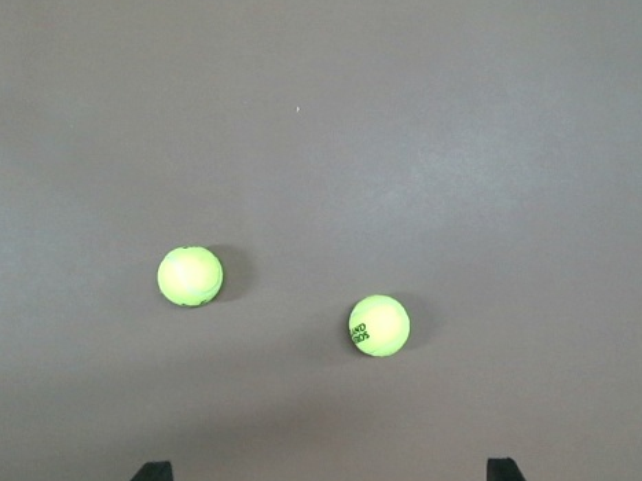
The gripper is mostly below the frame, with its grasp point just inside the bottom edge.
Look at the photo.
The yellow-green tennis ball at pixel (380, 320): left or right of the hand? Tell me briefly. Confirmed: right.
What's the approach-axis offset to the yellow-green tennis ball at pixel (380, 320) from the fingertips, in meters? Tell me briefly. 0.400 meters forward.
